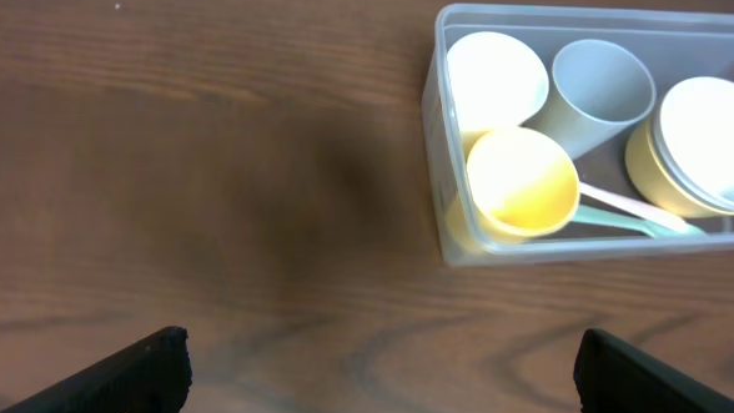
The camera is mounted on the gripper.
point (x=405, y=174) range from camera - 14 inches
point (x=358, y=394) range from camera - 11 inches
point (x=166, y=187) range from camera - 13 inches
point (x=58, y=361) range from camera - 11 inches
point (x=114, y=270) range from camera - 12 inches
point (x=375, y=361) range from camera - 12 inches
